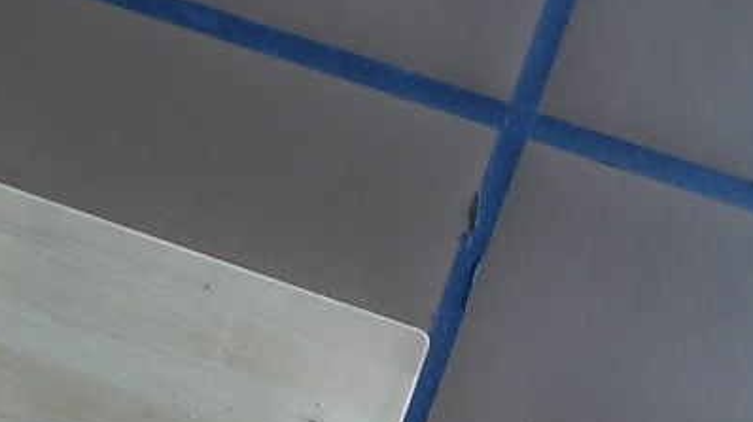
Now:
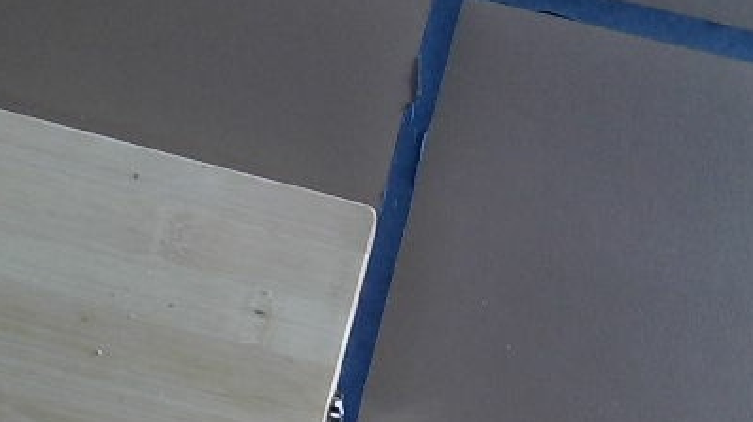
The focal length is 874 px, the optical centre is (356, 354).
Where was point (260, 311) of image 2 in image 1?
[312, 420]
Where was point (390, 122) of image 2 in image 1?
[447, 250]
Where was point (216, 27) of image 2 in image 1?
[291, 147]
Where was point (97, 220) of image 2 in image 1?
[165, 322]
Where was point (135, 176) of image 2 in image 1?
[204, 284]
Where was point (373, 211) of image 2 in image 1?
[426, 335]
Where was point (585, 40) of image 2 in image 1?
[636, 189]
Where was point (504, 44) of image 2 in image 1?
[560, 186]
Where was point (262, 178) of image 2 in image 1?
[323, 296]
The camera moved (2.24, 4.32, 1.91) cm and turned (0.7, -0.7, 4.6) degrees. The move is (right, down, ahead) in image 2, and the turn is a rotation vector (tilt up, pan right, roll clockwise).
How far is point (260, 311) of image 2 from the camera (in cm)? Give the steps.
In image 1: (312, 420)
Lens distortion: small
Corrected for the turn = (312, 420) rotated by (-0.7, 0.7, -4.6) degrees = (329, 434)
Parallax in y = 434 - 311 = 123 px
Pixels from centre = 434 - 354 = 80 px
Depth = (focal length · move down - pixels from centre · move ahead) / parallax = (874 · 4.32 - 80 · 1.91) / 123 = (3775.68 - 152.8) / 123 = 3622.88 / 123 = 29.5 cm
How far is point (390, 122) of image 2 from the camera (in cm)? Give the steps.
In image 1: (447, 250)
Lens distortion: small
Corrected for the turn = (447, 250) rotated by (-0.7, 0.7, -4.6) degrees = (449, 253)
Parallax in y = 253 - 122 = 131 px
Pixels from centre = 253 - 354 = -101 px
Depth = (focal length · move down - pixels from centre · move ahead) / parallax = (874 · 4.32 - (-101) · 1.91) / 131 = (3775.68 - (-192.91)) / 131 = 3968.59 / 131 = 30.3 cm
